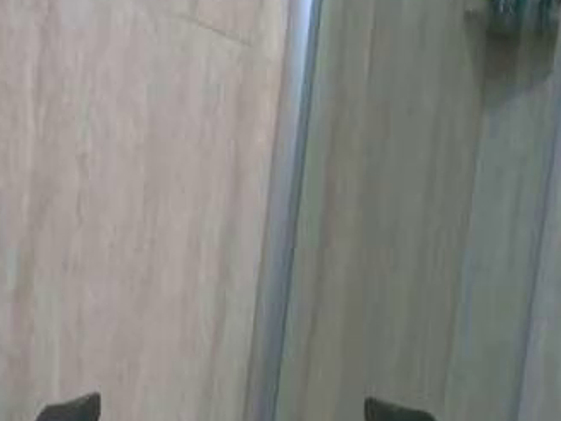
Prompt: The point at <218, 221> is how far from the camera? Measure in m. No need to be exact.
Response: ~0.88 meters

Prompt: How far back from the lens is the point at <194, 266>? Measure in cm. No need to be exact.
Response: ~86 centimeters

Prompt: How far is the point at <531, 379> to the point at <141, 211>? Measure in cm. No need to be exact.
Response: ~53 centimeters

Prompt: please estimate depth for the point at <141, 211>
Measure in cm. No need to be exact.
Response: ~77 centimeters

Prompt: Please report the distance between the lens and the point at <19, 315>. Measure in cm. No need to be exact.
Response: ~65 centimeters

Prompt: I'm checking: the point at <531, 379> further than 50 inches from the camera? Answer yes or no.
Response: no

